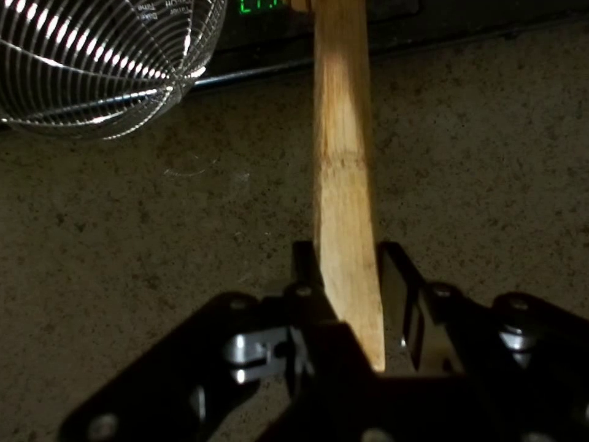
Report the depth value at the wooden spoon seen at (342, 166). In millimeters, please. 178 mm, roughly.
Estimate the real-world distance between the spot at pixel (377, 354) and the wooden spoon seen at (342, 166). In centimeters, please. Looks like 7.2 cm.
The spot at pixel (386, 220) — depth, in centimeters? Maybe 46.8 cm.
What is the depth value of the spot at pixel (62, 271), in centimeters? Its depth is about 41.2 cm.
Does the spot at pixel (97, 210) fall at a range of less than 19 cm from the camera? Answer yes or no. no
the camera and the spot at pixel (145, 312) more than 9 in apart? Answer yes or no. yes
